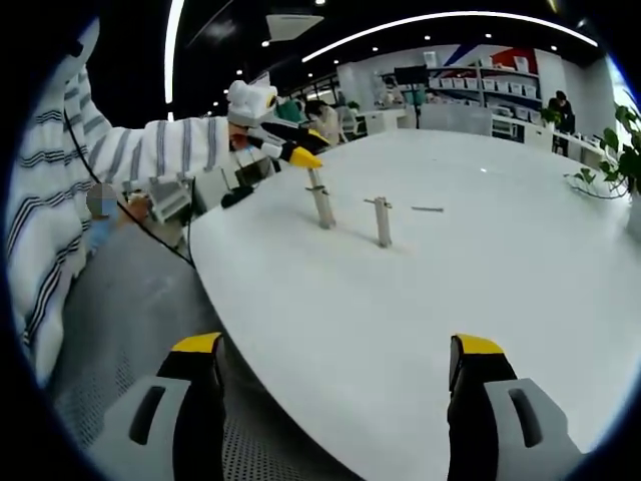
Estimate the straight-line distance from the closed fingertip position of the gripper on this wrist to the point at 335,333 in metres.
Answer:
0.057

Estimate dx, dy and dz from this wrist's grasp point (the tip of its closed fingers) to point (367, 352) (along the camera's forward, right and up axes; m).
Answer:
(0.031, 0.026, -0.027)

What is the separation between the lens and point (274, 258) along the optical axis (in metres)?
0.295

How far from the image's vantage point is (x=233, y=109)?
0.849ft

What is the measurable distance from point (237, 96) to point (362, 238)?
284 millimetres

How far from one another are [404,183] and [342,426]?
411 mm

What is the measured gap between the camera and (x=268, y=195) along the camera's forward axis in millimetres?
529

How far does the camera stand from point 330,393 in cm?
13.3

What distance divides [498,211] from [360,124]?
3.698m

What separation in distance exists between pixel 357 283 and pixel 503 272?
16.9cm

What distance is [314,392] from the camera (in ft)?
0.447

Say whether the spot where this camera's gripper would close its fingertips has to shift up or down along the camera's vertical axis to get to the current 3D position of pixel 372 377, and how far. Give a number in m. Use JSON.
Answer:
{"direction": "down", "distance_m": 0.040}

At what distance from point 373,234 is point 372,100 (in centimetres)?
559.9

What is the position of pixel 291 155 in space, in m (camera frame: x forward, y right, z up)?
(0.312, -0.062, 0.140)

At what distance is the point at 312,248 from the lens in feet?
0.959

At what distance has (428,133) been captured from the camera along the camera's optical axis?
2.747ft

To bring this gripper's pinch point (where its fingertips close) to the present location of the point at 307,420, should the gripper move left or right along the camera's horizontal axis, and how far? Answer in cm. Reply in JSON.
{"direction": "left", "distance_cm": 2.1}

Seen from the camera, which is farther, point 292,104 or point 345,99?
point 345,99

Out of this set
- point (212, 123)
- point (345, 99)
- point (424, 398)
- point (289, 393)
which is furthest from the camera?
point (345, 99)

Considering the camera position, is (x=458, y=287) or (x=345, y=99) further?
(x=345, y=99)

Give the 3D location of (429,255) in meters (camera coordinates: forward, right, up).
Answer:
(0.229, 0.114, -0.012)

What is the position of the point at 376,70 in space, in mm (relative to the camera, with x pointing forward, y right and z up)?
(3897, 1125, 4333)

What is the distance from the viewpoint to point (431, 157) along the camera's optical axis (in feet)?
1.692

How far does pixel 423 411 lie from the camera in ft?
0.340

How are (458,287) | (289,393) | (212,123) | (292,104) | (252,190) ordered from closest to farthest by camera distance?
1. (289,393)
2. (458,287)
3. (212,123)
4. (252,190)
5. (292,104)

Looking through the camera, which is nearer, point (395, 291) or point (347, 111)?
point (395, 291)

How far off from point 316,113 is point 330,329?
8.118ft
